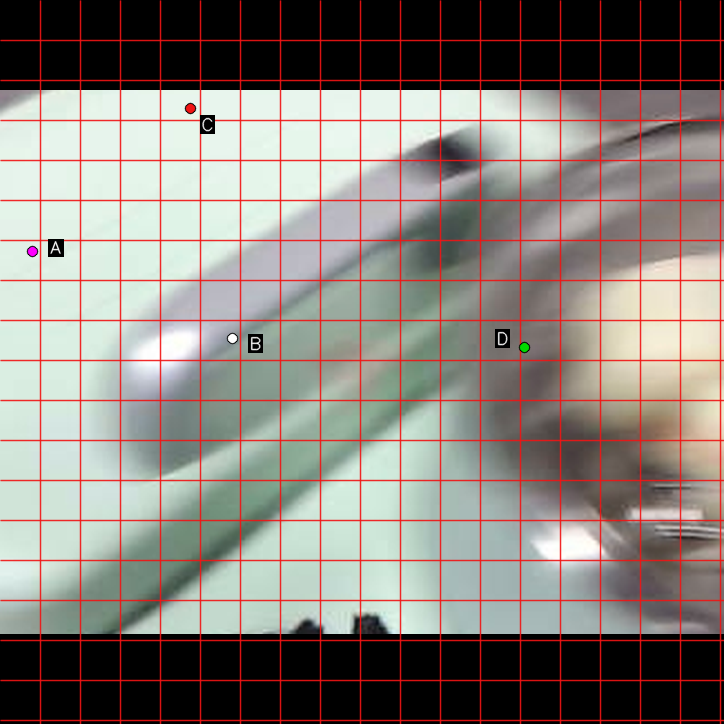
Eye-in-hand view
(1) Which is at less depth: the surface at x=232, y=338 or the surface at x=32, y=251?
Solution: The surface at x=232, y=338.
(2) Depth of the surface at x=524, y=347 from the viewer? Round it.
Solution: 0.27 m.
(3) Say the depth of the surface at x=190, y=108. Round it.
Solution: 0.36 m.
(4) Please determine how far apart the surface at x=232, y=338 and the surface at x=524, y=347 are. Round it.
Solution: 0.08 m.
